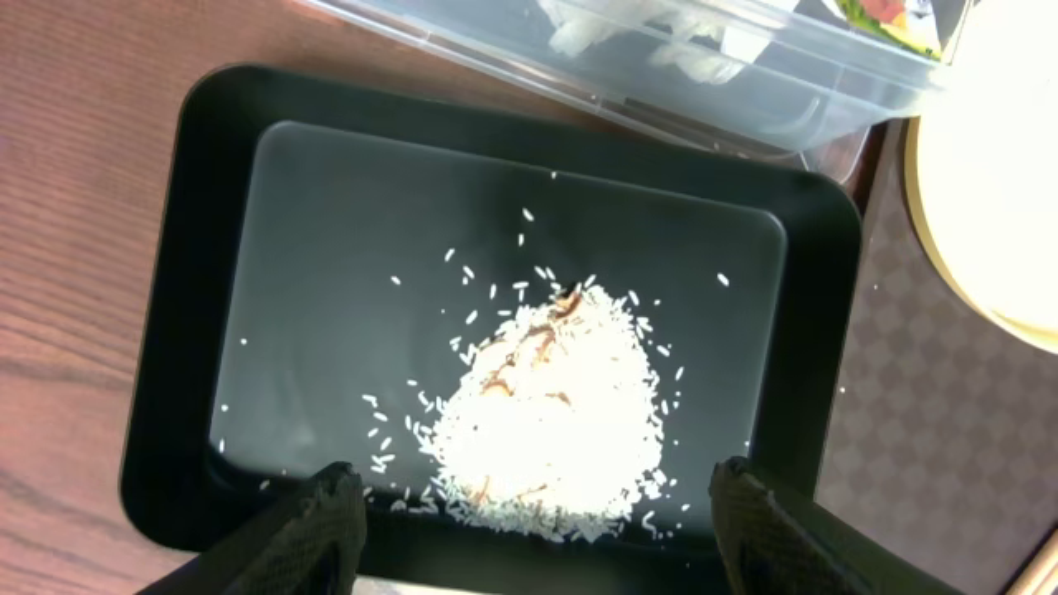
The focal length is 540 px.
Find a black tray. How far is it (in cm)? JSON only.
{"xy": [339, 179], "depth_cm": 24.0}
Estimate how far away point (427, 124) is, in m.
0.23
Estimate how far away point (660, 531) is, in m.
0.25
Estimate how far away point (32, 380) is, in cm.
23.8
